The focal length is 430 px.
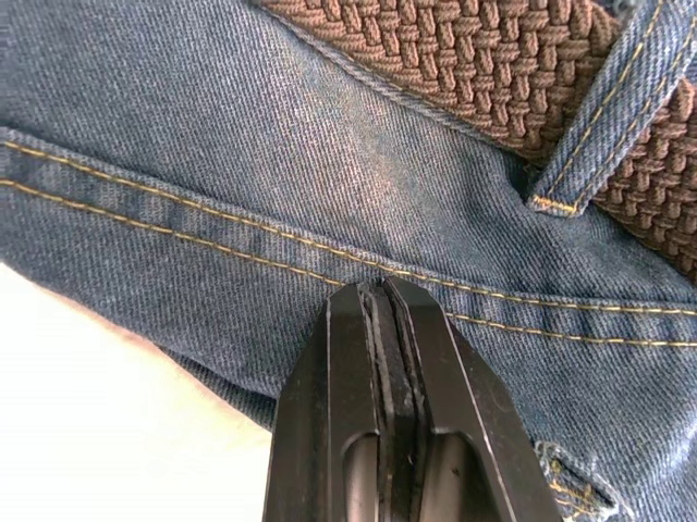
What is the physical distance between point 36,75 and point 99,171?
0.02 metres

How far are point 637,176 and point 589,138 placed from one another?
0.67 inches

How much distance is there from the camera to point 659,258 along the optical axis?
107 mm

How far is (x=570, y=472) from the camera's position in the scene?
9.4cm

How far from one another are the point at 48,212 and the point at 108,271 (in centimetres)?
1.6

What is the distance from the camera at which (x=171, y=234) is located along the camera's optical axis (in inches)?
3.48

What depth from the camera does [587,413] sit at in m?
0.10

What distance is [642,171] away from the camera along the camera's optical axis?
3.89 inches

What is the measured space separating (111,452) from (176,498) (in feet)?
0.06

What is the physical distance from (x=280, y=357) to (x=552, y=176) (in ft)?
0.25

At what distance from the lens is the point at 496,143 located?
107mm

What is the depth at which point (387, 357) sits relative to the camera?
0.07 meters

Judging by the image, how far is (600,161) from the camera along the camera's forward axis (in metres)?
0.10

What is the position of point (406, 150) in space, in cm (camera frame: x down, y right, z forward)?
(-2.7, 1.5, 10.8)

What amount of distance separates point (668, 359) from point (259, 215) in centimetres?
9.8

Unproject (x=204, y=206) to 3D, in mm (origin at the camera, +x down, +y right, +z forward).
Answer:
(-11, -30, 90)

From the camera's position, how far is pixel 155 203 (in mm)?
87

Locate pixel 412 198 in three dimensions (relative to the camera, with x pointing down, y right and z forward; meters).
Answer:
(-0.015, 0.016, 0.106)
